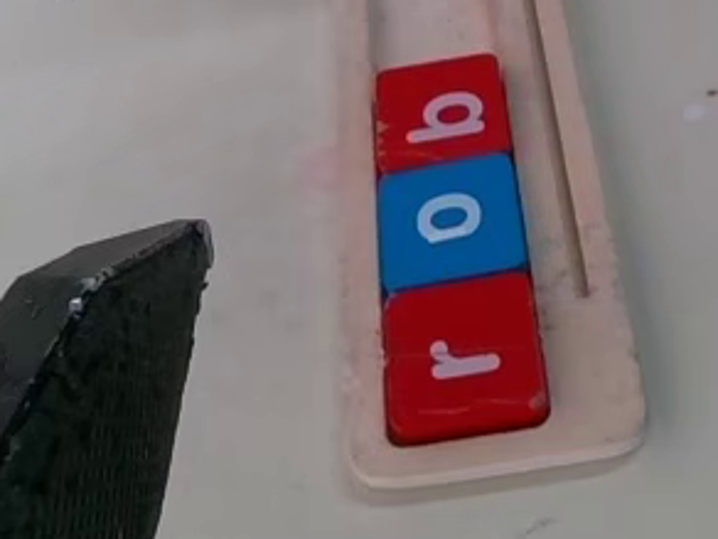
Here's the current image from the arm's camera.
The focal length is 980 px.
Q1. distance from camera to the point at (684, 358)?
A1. 0.187 metres.

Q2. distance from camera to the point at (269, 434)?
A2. 0.203 metres.

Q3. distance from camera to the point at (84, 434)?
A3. 0.076 metres.

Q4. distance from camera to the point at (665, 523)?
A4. 0.173 metres.

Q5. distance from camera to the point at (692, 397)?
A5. 0.183 metres.

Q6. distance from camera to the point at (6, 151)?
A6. 0.268 metres.

